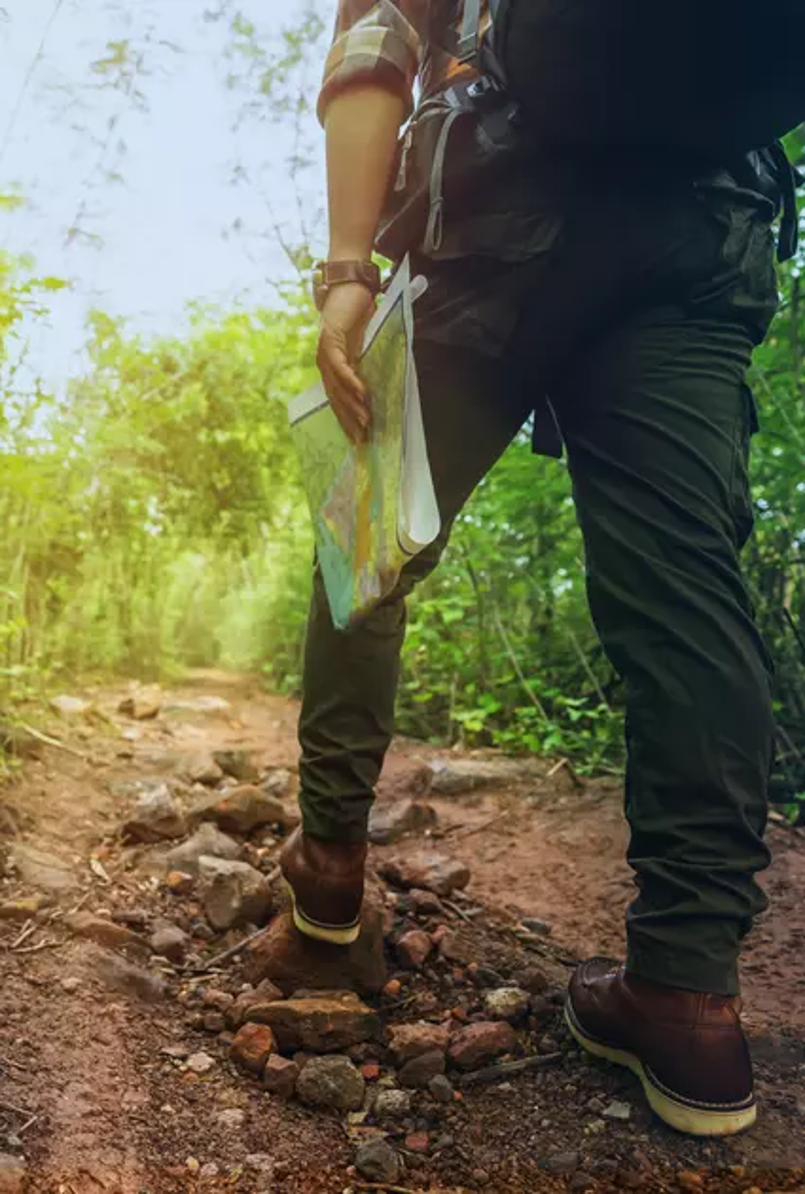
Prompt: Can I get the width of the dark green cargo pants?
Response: 0.46 meters.

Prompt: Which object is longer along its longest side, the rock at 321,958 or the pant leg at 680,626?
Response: The pant leg.

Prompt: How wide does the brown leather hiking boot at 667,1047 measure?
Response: 0.11 meters.

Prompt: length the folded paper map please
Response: 0.39 meters.

